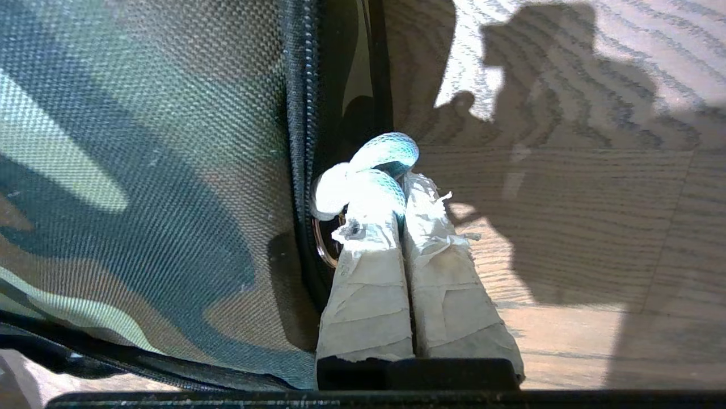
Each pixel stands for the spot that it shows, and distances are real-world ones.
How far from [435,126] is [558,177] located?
0.309ft

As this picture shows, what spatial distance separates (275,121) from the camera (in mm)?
84

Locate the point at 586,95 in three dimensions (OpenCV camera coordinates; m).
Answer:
(0.144, -0.071, 0.229)

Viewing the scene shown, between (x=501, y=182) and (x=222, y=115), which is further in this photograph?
(x=501, y=182)

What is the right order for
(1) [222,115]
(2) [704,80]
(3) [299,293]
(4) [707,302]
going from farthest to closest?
(4) [707,302], (2) [704,80], (3) [299,293], (1) [222,115]

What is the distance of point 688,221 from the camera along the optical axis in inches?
9.71

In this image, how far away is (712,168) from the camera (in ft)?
0.756

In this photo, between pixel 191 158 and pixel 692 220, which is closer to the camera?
pixel 191 158

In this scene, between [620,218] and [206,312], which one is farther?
[620,218]

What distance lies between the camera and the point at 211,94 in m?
0.082

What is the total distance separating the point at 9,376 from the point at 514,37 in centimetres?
74.8

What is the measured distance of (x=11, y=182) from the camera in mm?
109

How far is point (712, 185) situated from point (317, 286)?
275 millimetres

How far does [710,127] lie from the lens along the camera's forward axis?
221 millimetres

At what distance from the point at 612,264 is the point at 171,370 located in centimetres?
30.0

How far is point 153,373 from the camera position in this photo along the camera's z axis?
0.173 meters

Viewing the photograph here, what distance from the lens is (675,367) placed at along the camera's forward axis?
29.4 cm

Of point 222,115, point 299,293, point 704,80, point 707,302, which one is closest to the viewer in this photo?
point 222,115

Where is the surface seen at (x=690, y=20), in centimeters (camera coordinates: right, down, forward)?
(18.7, -10.6, 20.3)

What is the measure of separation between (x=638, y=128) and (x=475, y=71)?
111mm

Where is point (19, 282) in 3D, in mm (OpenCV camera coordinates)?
(-143, 31, 148)

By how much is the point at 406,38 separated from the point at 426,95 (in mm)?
40

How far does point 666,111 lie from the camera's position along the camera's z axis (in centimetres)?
22.3
